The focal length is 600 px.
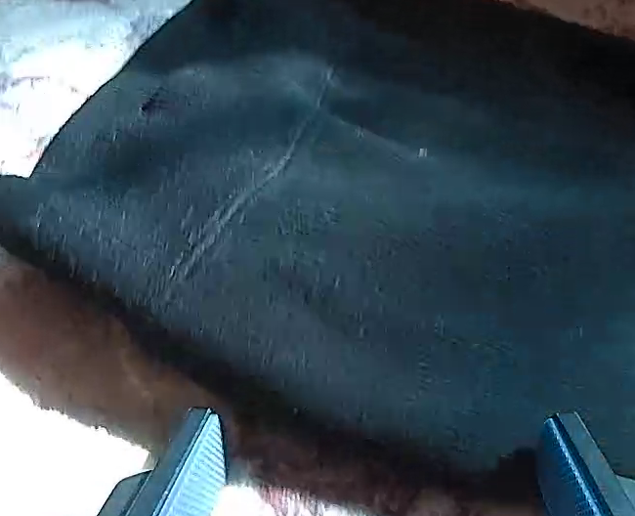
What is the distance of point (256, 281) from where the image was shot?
0.125 metres

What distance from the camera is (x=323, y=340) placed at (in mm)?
121

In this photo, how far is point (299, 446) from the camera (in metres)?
0.126

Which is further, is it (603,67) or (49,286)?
(603,67)

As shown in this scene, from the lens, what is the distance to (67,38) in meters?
0.208

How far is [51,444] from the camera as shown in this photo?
0.378ft

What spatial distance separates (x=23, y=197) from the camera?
12.0 centimetres

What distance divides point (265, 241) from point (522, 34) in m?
0.212

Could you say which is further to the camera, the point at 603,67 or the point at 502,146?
the point at 603,67

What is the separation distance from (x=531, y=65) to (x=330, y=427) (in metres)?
0.205

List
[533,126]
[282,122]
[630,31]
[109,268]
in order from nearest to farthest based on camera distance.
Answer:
1. [109,268]
2. [282,122]
3. [533,126]
4. [630,31]

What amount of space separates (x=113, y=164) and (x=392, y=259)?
71 mm

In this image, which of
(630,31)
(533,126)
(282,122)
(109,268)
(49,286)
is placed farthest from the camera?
(630,31)

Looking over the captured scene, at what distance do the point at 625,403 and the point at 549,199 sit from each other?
67 mm

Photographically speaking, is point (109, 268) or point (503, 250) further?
point (503, 250)

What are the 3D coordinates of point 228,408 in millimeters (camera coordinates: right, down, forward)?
(-20, 33, 128)

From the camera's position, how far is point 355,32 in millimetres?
230

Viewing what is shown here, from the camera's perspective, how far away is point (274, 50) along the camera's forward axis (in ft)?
0.679

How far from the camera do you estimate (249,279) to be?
0.409 ft

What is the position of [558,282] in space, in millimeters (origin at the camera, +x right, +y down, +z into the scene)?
(63, 6, 150)

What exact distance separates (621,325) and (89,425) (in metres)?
0.136

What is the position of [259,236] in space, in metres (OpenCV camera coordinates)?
(-0.013, -0.005, 0.133)

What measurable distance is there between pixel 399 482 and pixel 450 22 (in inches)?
8.29
